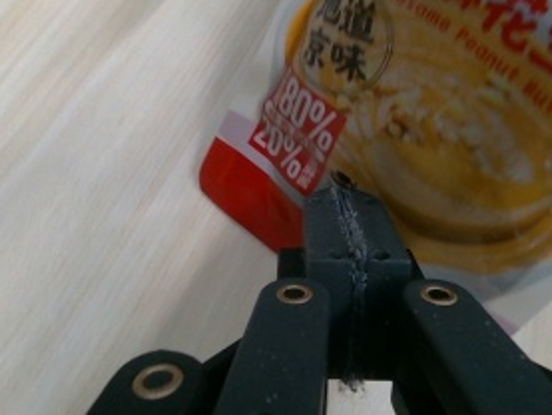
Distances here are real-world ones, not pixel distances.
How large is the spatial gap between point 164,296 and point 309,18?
0.084 m

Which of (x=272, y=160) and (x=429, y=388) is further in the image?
(x=272, y=160)

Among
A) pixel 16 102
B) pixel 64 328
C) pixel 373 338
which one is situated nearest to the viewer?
pixel 373 338

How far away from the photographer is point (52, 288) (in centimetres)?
11.9

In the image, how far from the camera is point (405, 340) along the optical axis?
0.213 feet

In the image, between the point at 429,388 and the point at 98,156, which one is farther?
the point at 98,156

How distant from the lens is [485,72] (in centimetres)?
8.5

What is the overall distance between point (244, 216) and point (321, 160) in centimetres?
3.3

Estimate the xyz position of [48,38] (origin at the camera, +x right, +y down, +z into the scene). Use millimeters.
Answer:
(-75, -56, 147)

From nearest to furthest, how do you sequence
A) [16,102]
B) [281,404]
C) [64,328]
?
[281,404] → [64,328] → [16,102]

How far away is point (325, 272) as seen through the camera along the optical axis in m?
0.071

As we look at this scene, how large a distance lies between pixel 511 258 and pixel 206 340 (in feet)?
0.263

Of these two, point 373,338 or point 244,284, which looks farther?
point 244,284

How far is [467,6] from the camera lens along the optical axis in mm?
82

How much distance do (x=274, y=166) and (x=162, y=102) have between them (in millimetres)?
47

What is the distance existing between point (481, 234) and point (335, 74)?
0.168 feet

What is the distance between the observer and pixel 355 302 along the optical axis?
0.072 metres

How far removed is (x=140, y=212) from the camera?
0.428 ft

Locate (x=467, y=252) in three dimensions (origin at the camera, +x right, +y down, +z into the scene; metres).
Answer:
(0.045, 0.010, 0.099)

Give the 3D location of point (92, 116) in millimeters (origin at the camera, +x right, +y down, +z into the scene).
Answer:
(-58, -29, 139)

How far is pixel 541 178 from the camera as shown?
8.5cm

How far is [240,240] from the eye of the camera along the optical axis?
13.2 centimetres

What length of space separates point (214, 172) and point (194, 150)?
12 mm
